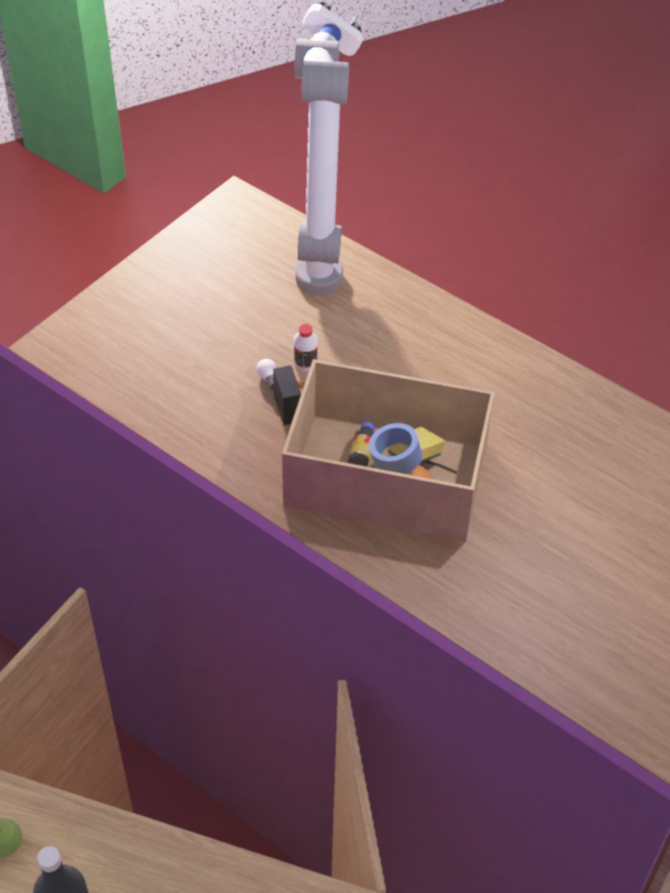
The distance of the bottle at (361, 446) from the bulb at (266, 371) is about 31 centimetres.
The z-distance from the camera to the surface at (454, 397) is 291 centimetres.
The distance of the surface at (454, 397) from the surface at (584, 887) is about 100 centimetres.
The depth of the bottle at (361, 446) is 293 centimetres.
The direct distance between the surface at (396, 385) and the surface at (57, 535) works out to 78 centimetres.
